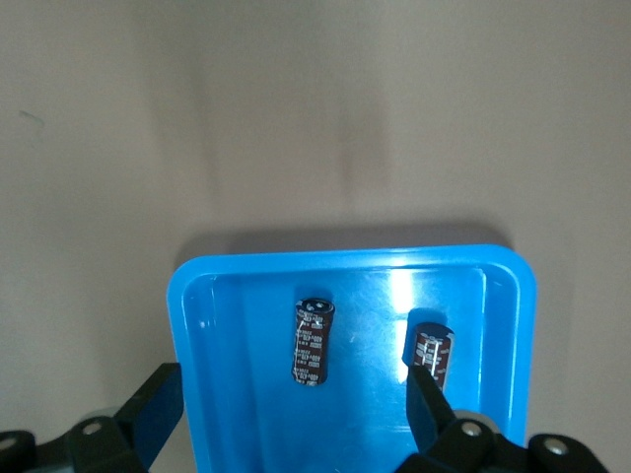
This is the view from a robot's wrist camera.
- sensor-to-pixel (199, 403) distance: 12 in
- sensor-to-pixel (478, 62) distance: 10 in
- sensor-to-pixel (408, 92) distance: 10 in
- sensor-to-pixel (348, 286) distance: 12 in
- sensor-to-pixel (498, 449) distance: 4 in
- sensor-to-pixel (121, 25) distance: 10 in
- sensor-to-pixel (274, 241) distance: 12 in
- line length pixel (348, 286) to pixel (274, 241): 3 in
